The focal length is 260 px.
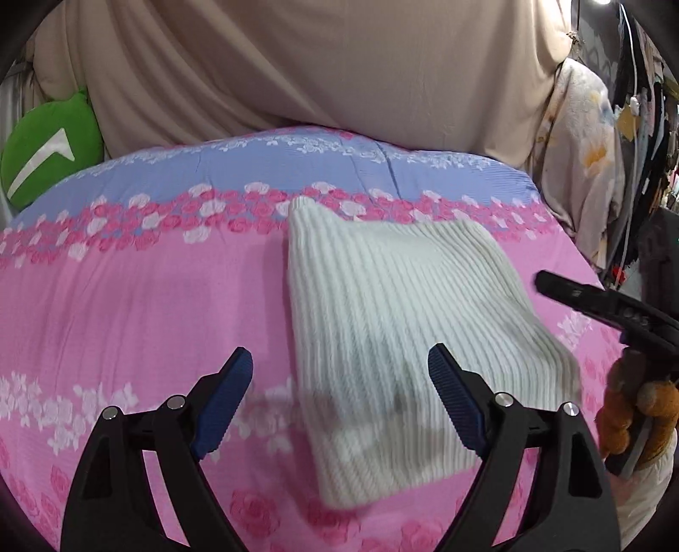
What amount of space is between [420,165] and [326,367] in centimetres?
47.2

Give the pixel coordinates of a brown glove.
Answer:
(660, 416)

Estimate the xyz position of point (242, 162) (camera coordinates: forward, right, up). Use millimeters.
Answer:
(383, -158, 190)

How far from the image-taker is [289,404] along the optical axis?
173 millimetres

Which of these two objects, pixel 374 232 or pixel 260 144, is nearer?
pixel 374 232

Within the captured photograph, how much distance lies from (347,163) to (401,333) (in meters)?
0.369

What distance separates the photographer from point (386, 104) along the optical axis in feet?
1.555

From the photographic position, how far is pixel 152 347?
0.176 metres

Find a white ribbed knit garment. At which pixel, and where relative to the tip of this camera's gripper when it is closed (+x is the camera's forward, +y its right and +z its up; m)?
(395, 323), offset (0.036, 0.038, 0.004)

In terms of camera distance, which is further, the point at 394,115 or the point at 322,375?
the point at 394,115

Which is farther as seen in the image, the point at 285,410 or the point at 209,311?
the point at 209,311

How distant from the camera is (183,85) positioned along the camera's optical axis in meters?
0.364

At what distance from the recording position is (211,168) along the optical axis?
363 mm

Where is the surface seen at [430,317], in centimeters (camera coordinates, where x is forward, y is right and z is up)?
(17.4, 6.5, -2.9)

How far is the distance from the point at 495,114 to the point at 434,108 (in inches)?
7.01

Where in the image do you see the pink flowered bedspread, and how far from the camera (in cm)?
(149, 306), 20.0 cm

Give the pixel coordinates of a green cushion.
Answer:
(51,149)

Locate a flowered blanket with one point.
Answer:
(582, 161)

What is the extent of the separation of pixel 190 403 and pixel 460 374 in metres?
0.096

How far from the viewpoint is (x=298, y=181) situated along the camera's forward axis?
383 mm

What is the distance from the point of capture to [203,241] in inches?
10.60

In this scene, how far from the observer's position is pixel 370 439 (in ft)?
0.421
